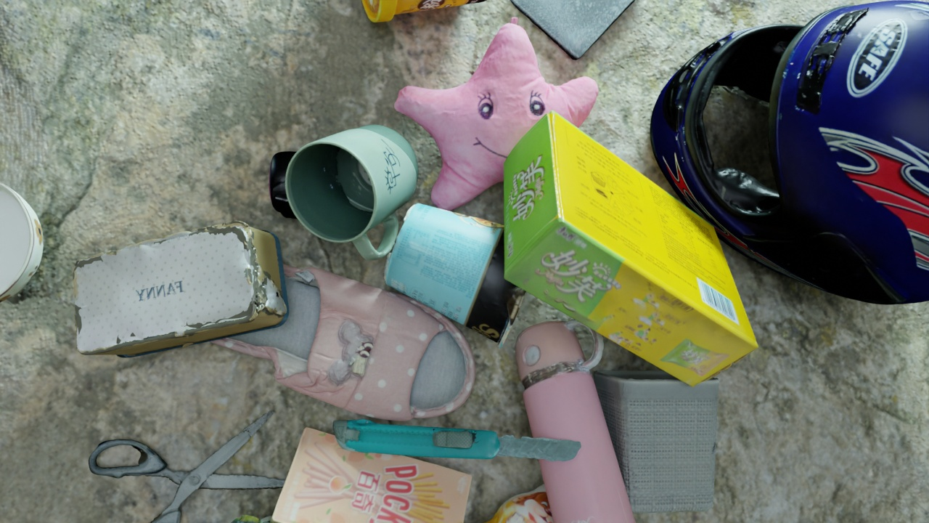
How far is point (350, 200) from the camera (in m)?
0.540
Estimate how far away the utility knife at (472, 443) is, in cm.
55.9
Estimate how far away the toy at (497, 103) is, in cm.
62.2
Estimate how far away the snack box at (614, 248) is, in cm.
55.6
